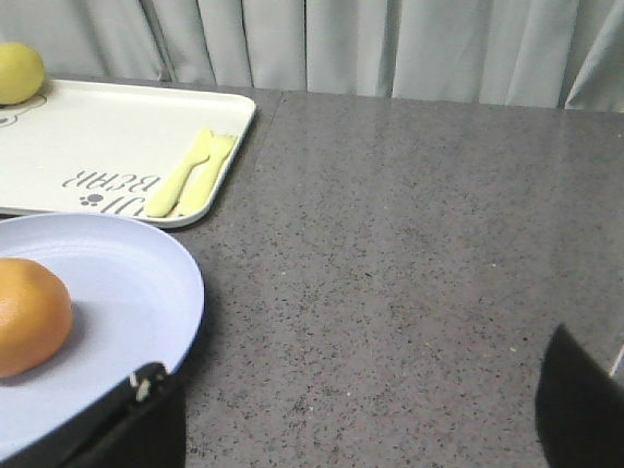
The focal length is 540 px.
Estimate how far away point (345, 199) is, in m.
0.51
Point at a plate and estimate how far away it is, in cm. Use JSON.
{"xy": [134, 284], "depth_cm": 40.2}
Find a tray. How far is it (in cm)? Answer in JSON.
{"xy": [91, 146], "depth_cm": 56.1}
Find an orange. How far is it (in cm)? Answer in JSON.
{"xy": [35, 299], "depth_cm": 32.1}
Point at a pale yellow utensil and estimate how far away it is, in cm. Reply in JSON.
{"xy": [164, 201], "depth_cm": 48.5}
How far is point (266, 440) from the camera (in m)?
0.31
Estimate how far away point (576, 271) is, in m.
0.45
